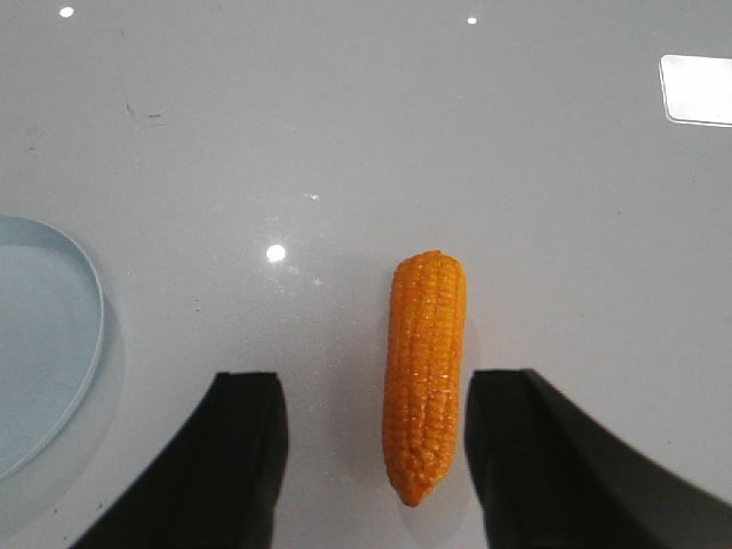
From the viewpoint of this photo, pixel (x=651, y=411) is 317 mm away.
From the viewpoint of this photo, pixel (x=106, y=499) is 302 mm away.
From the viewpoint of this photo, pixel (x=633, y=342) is 337 mm away.
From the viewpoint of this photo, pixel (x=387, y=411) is 289 mm away.
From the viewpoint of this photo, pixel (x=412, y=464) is 273 mm away.
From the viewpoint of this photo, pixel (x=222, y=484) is 81 mm away.
